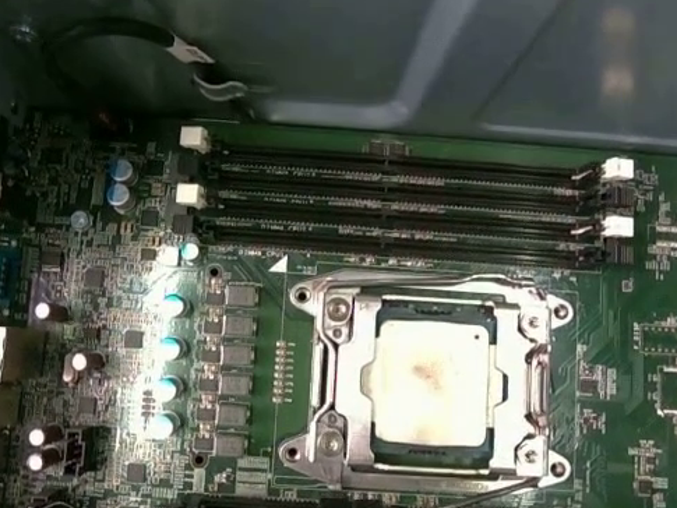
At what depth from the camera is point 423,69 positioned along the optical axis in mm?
172

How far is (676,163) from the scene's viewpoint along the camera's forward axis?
0.219m

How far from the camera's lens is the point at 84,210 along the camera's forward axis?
7.75 inches

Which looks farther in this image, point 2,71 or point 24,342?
point 24,342

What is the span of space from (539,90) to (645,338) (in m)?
0.100

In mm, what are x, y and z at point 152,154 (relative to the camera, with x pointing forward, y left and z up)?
(203, 68, 37)

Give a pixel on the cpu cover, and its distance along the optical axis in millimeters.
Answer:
(342,373), 189 millimeters

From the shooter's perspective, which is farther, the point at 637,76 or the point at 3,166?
the point at 3,166

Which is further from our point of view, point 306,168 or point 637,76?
point 306,168

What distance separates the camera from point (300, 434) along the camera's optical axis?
18.9cm

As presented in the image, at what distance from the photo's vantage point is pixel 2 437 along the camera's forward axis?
17.6 centimetres

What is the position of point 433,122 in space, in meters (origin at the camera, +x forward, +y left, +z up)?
(0.204, -0.034, 0.047)

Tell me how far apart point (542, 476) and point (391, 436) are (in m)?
0.055

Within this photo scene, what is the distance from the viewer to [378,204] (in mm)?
205

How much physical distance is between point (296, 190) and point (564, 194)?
98mm

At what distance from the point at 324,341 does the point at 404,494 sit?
60 mm

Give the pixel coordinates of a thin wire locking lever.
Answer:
(464, 503)

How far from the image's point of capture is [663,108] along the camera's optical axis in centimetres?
18.8

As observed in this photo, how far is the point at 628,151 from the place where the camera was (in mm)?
218
